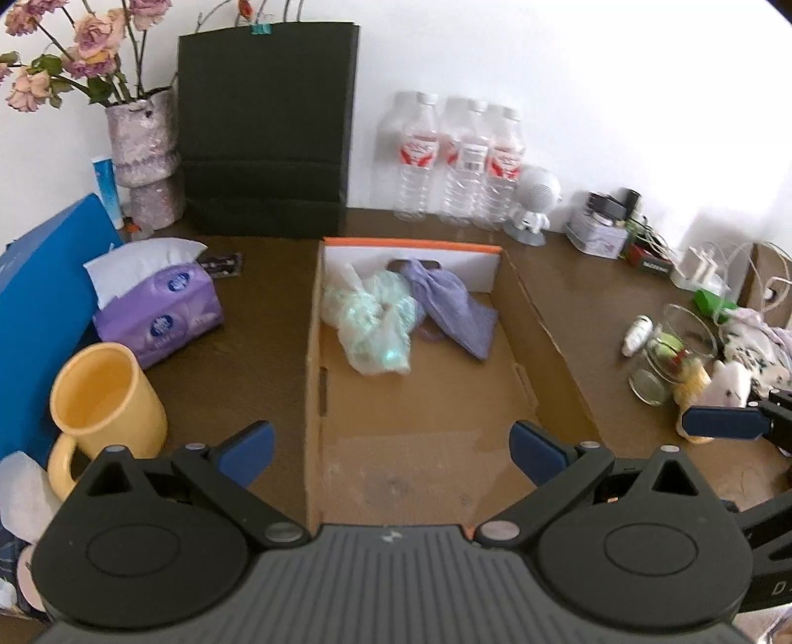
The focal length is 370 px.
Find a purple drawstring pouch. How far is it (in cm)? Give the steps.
Position in the image: (451, 302)
Endpoints: (404, 263), (491, 342)
Span in pixels = sqrt((491 - 404)^2 + (342 - 263)^2) = 118 px
Actual span: about 13.0 cm
Depth = focal length * actual span / span in pixels = 370 * 13.0 / 118 = 40.8 cm
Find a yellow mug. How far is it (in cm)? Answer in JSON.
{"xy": [104, 402], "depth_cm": 27.0}
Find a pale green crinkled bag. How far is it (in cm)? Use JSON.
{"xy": [371, 322], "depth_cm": 34.9}
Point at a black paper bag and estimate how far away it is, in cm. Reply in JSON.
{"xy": [268, 129], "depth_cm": 41.7}
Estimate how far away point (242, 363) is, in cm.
35.6
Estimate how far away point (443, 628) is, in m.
0.036
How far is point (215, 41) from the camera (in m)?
0.324
